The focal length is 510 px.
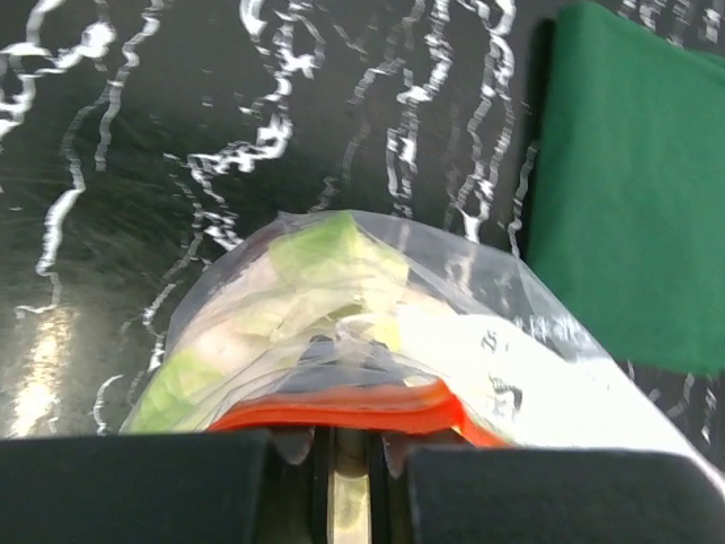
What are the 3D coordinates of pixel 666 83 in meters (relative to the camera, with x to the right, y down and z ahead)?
(0.241, -0.149, 0.405)

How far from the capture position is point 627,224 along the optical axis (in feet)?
1.269

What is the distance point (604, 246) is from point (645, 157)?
0.271ft

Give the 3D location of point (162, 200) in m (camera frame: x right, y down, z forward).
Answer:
(-0.114, -0.041, 0.291)

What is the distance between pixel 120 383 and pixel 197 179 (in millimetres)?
123

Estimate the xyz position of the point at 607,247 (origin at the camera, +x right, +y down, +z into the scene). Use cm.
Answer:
(18.1, -1.8, 37.8)

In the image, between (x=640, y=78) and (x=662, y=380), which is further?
(x=662, y=380)

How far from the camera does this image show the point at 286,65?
317 millimetres

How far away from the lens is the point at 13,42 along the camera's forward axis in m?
0.265

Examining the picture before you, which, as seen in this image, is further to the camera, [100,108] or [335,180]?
[335,180]

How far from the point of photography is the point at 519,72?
38.1 cm

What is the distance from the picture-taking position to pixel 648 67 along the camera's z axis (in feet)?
1.301

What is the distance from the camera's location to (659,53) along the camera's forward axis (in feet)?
1.320

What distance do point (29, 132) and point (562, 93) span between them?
1.113 ft

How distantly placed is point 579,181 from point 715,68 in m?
0.186

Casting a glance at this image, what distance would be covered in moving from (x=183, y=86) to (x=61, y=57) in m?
0.062

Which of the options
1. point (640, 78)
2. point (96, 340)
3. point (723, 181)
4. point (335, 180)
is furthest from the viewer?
point (723, 181)

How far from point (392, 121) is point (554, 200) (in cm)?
12.9

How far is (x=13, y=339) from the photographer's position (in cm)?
26.4

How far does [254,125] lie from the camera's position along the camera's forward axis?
310mm

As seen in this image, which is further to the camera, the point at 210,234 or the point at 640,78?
the point at 640,78

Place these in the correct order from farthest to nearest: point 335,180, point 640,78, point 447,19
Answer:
point 640,78
point 447,19
point 335,180

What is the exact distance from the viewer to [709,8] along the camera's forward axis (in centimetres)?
45.5
